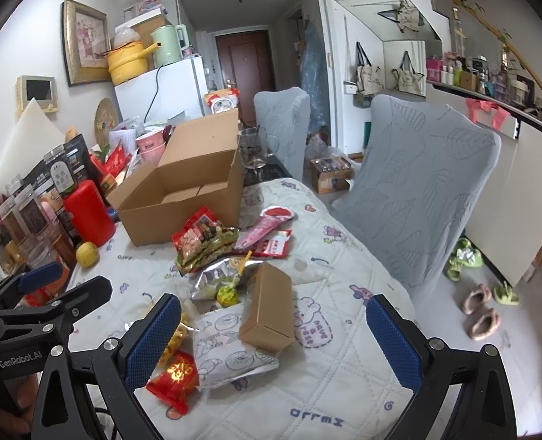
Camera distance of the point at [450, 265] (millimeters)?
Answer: About 1010 mm from the camera.
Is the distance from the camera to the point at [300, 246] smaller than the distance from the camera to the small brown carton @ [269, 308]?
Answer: No.
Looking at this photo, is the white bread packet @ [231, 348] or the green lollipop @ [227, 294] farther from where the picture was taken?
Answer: The green lollipop lies farther out.
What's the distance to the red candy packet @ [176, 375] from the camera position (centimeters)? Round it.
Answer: I'd estimate 18 cm.
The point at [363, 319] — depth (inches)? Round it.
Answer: Its depth is about 9 in.
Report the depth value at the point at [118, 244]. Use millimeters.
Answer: 430 mm.
